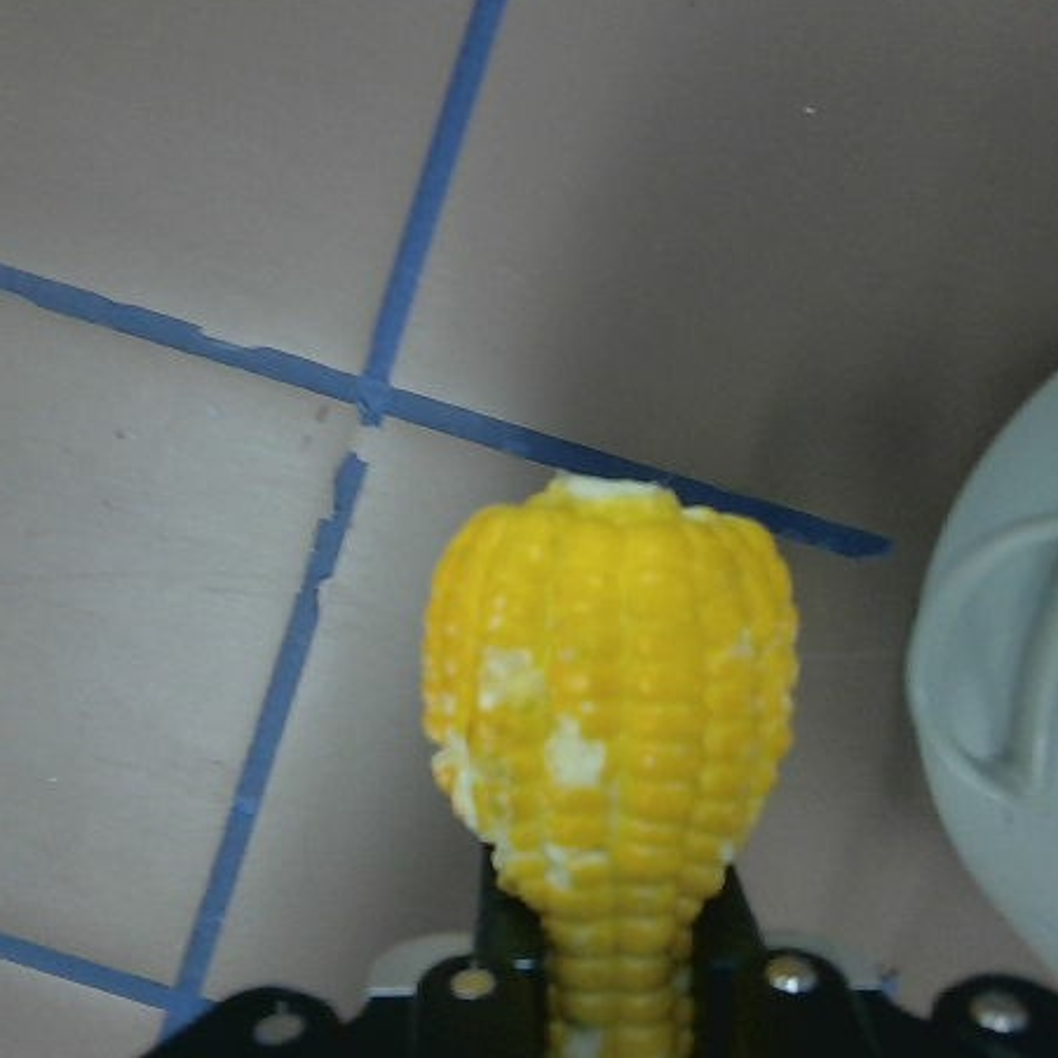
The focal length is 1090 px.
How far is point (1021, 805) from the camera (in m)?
0.258
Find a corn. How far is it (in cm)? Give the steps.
Pixel: (608, 625)
Edges: (435, 761), (775, 776)
Apparent size = √((775 - 435)² + (776 - 761)²) = 340 px
True size ≈ 4.2 cm
Depth = focal length · true size / apparent size = 1090 · 4.2 / 340 = 13.5 cm
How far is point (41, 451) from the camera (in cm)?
37.8
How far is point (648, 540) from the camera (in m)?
0.131
